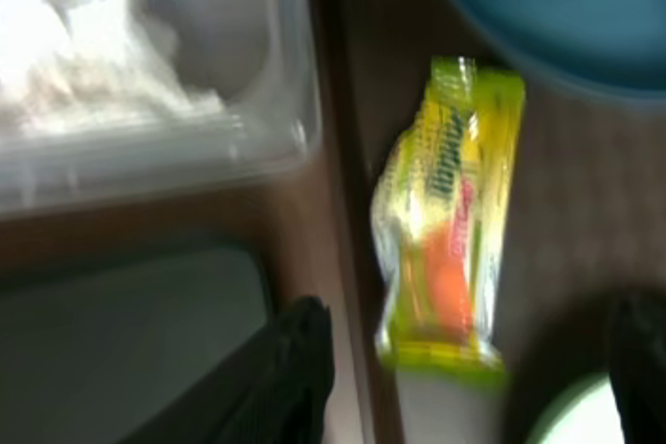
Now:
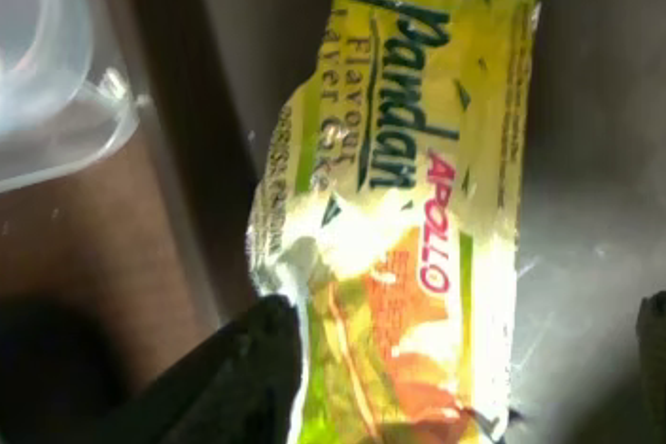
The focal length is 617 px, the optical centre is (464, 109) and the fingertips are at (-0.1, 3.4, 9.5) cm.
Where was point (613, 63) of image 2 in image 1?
[554, 147]
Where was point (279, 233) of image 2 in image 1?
[385, 210]
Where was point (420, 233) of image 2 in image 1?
[452, 223]
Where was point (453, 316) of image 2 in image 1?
[466, 271]
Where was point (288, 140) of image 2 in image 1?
[397, 162]
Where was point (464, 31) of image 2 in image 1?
[486, 120]
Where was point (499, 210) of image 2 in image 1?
[497, 208]
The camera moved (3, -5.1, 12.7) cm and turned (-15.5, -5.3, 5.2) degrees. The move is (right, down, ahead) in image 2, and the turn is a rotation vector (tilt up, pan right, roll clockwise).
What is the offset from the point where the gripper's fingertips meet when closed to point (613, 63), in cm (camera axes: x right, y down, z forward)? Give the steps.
Match in image 1: (554, 147)
Lens distortion: small
With the camera's turn undone = (554, 147) rotated by (15.5, 5.3, -5.2) degrees = (612, -34)
Disparity in y = -34 − 63 = -97 px
Pixels from centre = -34 − 109 = -143 px
Depth = (focal length × move down − pixels from centre × move ahead) / disparity = (617 × (-5.1) − (-143) × 12.7) / (-97) = (-3146.7 − (-1816.1)) / (-97) = -1330.6 / (-97) = 13.7 cm
Right of the camera = (x − centre x) × depth / focal length = (613 − 464) × 13.7 / 617 = 3.3 cm
Down from the camera = (y − centre y) × depth / focal length = (63 − 109) × 13.7 / 617 = -1.0 cm
Offset = (right, down, depth) − fingertips = (3.3, -1.0, 13.7) − (-0.1, 3.4, 9.5) = (3.4, -4.4, 4.2) cm
Between the fingers? no
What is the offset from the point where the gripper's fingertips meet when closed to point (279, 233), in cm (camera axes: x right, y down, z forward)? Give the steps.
Match in image 1: (385, 210)
Lens distortion: small
With the camera's turn undone = (385, 210) rotated by (15.5, 5.3, -5.2) degrees = (445, 46)
Disparity in y = 46 − 233 = -187 px
Pixels from centre = 46 − 109 = -63 px
Depth = (focal length × move down − pixels from centre × move ahead) / disparity = (617 × (-5.1) − (-63) × 12.7) / (-187) = (-3146.7 − (-800.1)) / (-187) = -2346.6 / (-187) = 12.5 cm
Right of the camera = (x − centre x) × depth / focal length = (279 − 464) × 12.5 / 617 = -3.7 cm
Down from the camera = (y − centre y) × depth / focal length = (233 − 109) × 12.5 / 617 = 2.5 cm
Offset = (right, down, depth) − fingertips = (-3.7, 2.5, 12.5) − (-0.1, 3.4, 9.5) = (-3.6, -0.9, 3.0) cm
Between the fingers? no
